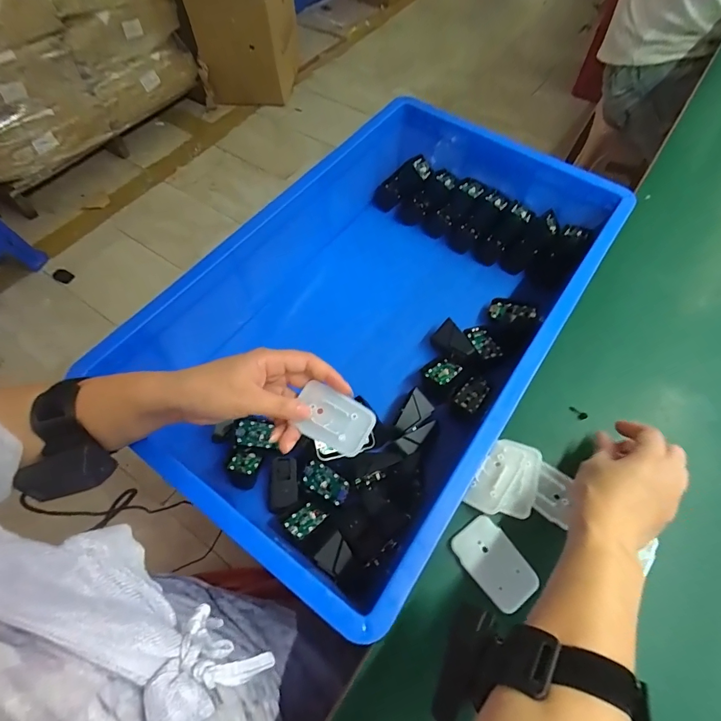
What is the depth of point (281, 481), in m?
0.48
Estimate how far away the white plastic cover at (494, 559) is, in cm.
34.8
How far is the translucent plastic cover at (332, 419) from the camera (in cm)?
34.6
